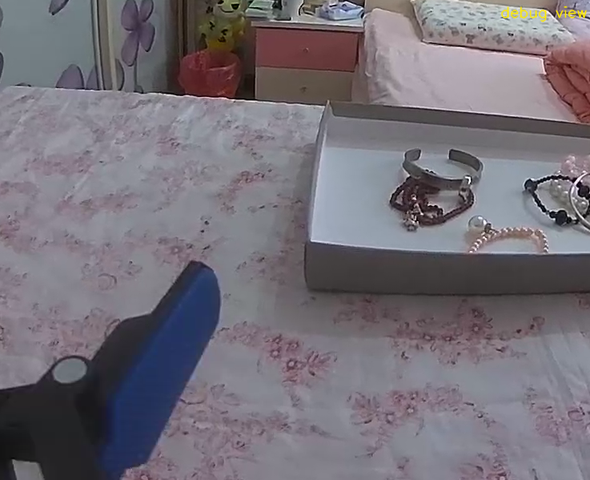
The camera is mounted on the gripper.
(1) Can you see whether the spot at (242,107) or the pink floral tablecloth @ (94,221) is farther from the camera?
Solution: The spot at (242,107)
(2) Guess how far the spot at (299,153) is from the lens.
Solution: 42.6 cm
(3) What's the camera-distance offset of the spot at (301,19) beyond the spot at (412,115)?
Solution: 148.2 cm
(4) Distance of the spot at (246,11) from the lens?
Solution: 189.2 cm
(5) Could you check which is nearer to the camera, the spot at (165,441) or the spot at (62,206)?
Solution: The spot at (165,441)
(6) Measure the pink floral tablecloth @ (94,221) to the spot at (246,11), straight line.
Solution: 180.6 cm
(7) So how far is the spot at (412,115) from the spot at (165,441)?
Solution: 34.7 cm
